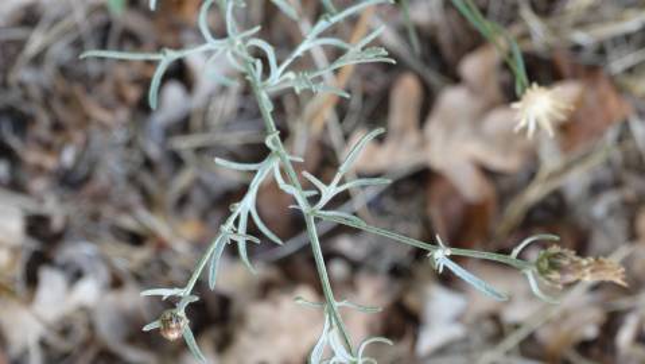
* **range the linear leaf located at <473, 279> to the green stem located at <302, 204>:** 5.7 centimeters
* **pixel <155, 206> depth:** 56.6 centimeters
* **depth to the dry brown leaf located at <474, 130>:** 58.4 centimeters
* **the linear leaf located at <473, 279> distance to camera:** 35.4 centimeters
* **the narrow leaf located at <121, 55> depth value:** 38.8 centimeters
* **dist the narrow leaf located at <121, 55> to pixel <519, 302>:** 27.5 centimeters
